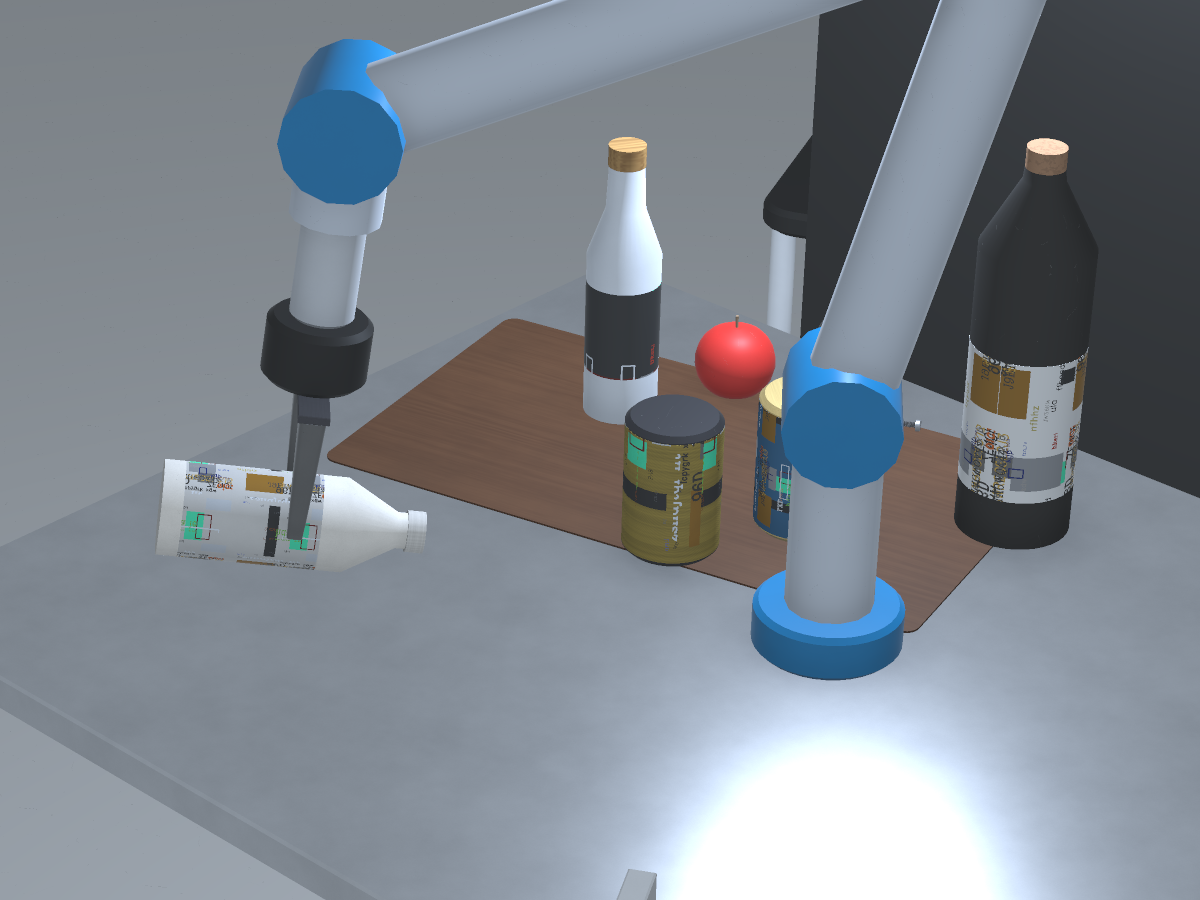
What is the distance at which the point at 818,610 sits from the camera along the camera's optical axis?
2.29m

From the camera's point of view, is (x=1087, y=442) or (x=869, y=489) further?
(x=1087, y=442)

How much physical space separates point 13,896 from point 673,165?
1968mm

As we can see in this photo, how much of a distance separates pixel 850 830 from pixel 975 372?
431mm

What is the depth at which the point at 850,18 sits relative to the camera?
3002 mm

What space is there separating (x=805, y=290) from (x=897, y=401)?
3.139 ft

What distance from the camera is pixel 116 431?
13.443 feet

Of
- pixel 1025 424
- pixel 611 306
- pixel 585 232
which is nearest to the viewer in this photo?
pixel 1025 424

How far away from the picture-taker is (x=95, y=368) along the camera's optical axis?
4.25 m

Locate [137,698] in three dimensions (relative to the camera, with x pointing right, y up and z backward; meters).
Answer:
(-0.320, -0.172, -2.256)

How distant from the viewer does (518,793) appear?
7.106 ft

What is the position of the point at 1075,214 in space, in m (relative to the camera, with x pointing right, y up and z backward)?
(0.344, 0.170, -2.360)

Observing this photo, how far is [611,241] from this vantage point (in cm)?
255.4

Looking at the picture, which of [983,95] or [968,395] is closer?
[983,95]

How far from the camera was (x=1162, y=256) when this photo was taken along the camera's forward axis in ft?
9.38

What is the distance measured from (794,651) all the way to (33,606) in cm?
55.2

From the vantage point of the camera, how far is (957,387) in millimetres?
3072

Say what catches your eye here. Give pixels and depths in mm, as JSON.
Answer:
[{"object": "can", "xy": [672, 480], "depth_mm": 2387}]
